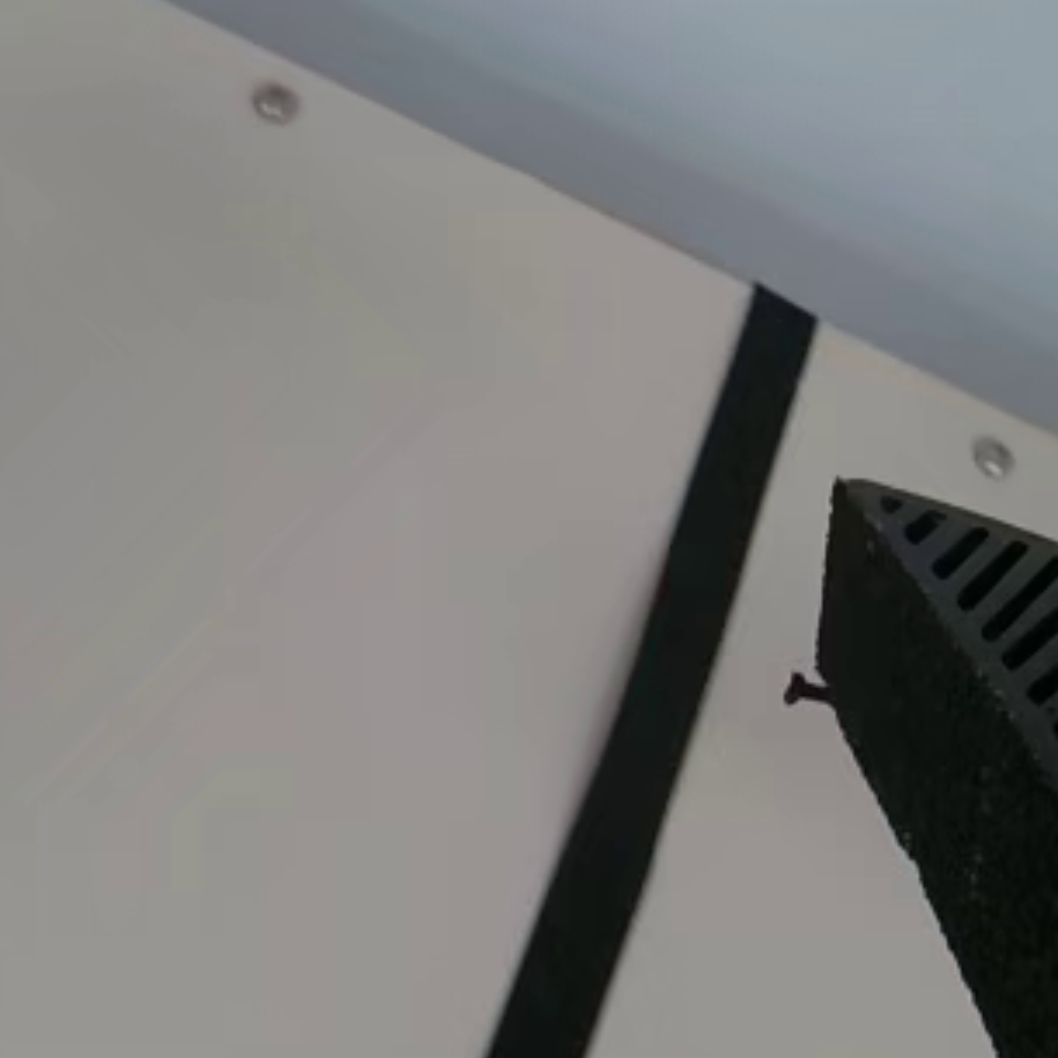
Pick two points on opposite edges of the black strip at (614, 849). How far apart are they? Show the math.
Real size ≈ 2.3 cm
Endpoints: (569, 833), (651, 862)
Size in the image = √((651 - 569)² + (862 - 833)²) = 87 px
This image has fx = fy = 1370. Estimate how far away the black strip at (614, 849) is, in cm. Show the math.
Depth = focal length × real size / size in the image = 1370 × 2.3 / 87 = 36.2 cm
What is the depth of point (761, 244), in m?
0.48
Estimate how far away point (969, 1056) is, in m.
0.36
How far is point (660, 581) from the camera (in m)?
0.39
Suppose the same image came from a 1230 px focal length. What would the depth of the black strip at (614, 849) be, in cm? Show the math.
Depth = focal length × real size / size in the image = 1230 × 2.3 / 87 = 32.5 cm
